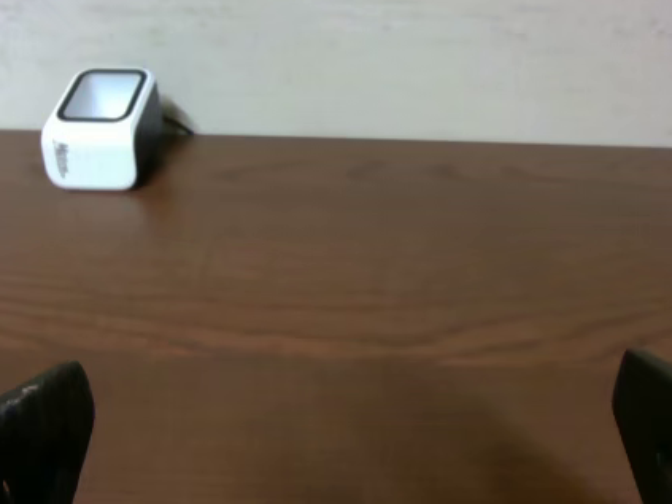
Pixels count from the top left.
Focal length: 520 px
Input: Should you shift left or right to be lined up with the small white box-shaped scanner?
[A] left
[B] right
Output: A
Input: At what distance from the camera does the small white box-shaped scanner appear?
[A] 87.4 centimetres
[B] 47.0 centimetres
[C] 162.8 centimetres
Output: B
